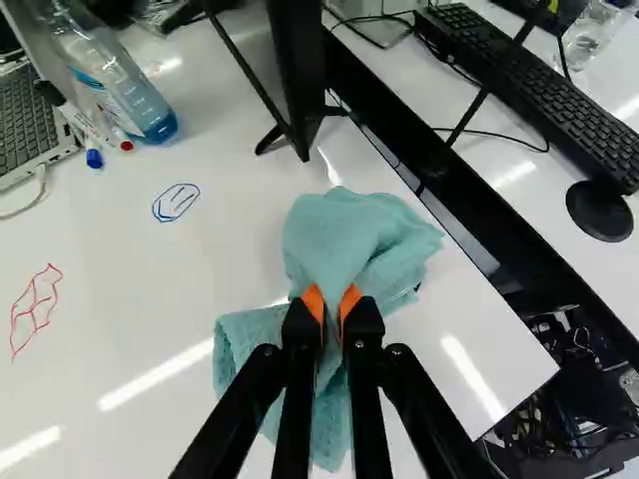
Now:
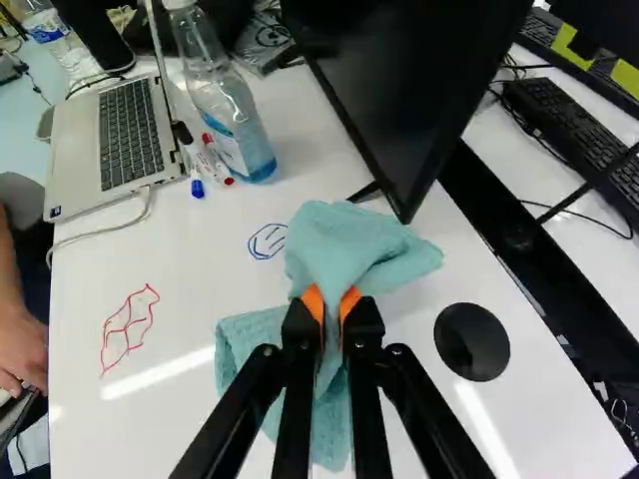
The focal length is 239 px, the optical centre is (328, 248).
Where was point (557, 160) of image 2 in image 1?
[470, 83]
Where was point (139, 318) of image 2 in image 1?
[44, 298]
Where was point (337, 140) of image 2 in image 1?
[245, 90]
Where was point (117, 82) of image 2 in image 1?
[14, 65]
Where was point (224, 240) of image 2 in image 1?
[126, 208]
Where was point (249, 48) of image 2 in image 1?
[146, 8]
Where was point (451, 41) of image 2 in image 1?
out of view
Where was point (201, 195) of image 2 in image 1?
[99, 164]
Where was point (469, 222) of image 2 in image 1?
[384, 156]
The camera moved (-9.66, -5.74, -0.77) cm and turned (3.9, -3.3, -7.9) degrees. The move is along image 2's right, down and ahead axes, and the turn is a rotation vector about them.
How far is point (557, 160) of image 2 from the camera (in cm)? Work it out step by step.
Same point in image 1: (470, 83)
Lens distortion: small
With the camera's turn undone = (470, 83) rotated by (-3.9, 3.3, 7.9) degrees = (503, 122)
Shift in x = 503 - 557 = -54 px
Pixels from centre = 503 - 328 = 175 px
Depth = (focal length * move right - pixels from centre * move ahead) / shift = (239 * (-9.66) - 175 * (-0.77)) / (-54) = (-2308.74 - (-134.75)) / (-54) = -2173.99 / (-54) = 40.3 cm
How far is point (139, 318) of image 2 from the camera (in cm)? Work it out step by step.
Same point in image 1: (44, 298)
Lens distortion: too large to triangulate
Depth by eye ~ 30.9 cm
